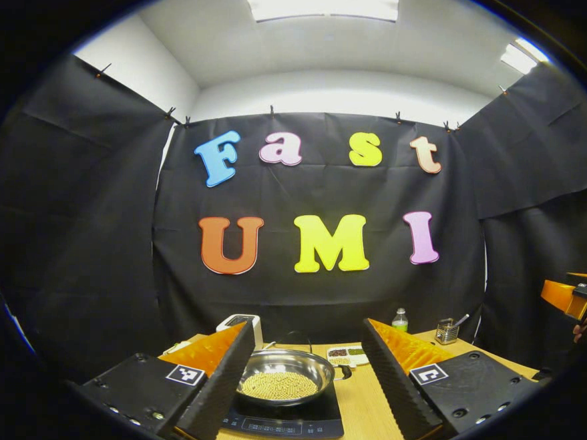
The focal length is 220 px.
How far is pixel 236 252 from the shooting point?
0.937m

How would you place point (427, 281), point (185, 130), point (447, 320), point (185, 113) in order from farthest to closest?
point (185, 113), point (185, 130), point (427, 281), point (447, 320)

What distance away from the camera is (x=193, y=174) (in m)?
1.017

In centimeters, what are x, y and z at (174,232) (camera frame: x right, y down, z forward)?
(-59.1, 6.3, 94.0)

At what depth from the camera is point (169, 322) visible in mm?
807

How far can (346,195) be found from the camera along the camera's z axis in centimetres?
100.5

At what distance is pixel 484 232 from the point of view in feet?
2.553

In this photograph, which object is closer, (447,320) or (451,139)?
(447,320)

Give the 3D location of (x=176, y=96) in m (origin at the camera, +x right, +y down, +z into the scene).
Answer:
(-1.114, -1.311, 1.436)

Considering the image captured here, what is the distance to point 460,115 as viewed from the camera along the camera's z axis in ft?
3.988

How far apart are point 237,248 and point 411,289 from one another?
83.5 cm

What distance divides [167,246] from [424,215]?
1.278 m

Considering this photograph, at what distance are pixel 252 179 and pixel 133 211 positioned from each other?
62.3 centimetres

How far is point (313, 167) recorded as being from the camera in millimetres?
1035

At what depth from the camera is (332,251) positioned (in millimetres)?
929

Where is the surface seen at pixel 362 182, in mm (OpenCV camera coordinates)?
(346, -217, 1019)

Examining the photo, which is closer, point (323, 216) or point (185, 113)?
point (323, 216)

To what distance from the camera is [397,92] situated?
137.1cm

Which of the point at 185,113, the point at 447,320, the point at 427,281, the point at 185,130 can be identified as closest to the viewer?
the point at 447,320

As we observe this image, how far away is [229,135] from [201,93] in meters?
1.335

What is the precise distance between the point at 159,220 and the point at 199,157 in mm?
429

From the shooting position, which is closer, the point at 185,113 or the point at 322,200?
the point at 322,200

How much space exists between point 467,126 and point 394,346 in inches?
63.60
